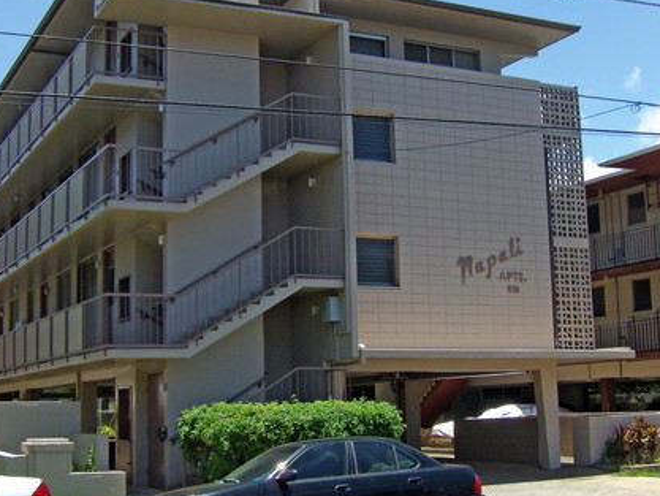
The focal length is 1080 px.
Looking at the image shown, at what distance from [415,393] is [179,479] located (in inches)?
430

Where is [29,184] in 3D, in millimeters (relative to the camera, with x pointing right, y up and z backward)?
(-8873, 1869, -31612)

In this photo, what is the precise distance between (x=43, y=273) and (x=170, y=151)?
33.1ft

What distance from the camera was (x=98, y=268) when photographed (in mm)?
26445

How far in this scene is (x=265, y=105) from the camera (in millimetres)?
24753

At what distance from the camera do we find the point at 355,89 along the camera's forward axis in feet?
78.0

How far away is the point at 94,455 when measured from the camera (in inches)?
756

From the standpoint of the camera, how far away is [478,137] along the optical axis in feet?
82.5

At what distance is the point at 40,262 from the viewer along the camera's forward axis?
28255mm

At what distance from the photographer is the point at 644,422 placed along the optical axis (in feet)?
86.1

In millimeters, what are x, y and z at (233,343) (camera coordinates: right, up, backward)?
(-2000, -1967, -22418)

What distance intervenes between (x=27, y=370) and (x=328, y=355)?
863 centimetres

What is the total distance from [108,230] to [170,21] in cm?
470

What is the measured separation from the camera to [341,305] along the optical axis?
74.4 feet

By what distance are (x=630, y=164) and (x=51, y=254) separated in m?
16.7

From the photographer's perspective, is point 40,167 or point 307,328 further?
point 40,167

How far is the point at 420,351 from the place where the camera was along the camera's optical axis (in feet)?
76.1

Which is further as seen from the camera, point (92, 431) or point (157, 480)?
point (92, 431)

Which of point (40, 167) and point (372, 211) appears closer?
point (372, 211)

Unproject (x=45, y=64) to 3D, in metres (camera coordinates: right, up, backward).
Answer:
(-7.72, 4.98, -29.01)

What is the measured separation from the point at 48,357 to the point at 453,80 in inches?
448
